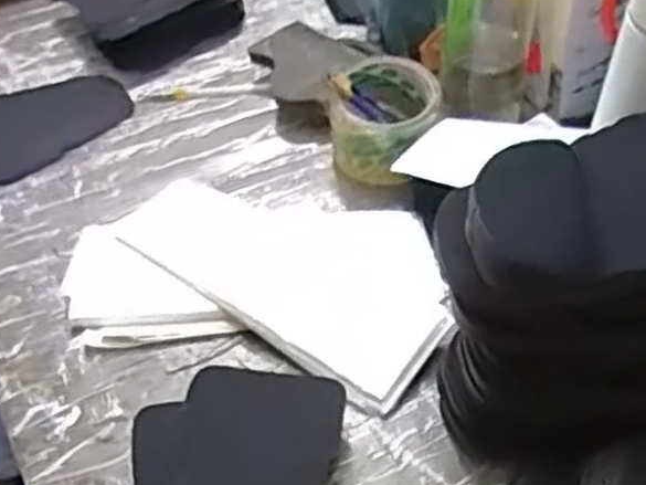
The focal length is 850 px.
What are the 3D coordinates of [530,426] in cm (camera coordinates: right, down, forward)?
(13.2, 11.8, 52.9)

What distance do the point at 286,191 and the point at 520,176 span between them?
0.306 m

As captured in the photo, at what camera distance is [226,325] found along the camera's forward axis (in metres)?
0.630

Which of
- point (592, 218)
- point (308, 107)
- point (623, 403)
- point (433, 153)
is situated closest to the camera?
point (592, 218)

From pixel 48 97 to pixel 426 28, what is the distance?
35.2 cm

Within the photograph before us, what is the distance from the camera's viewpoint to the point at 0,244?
2.258 ft

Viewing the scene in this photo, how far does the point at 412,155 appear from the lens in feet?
2.233

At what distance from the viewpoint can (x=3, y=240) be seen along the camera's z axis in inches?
27.20

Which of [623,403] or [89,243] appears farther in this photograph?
[89,243]

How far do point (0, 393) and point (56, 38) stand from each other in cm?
39.1

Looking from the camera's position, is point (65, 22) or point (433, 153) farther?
point (65, 22)

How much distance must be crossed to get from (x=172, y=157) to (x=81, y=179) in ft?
0.257

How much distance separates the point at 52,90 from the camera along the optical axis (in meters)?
0.806

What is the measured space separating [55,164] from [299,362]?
28.9 cm

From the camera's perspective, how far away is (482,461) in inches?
21.75

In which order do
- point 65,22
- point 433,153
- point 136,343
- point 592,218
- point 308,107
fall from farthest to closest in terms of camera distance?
1. point 65,22
2. point 308,107
3. point 433,153
4. point 136,343
5. point 592,218

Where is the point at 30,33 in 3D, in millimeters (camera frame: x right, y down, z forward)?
(-281, -200, 854)

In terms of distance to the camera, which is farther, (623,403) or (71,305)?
(71,305)

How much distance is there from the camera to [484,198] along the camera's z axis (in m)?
0.449

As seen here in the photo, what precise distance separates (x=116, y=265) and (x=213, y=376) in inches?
5.97

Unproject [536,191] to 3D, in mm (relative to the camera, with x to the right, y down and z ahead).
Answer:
(110, -26, 436)

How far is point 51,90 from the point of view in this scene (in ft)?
2.642

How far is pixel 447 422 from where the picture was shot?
0.571 metres
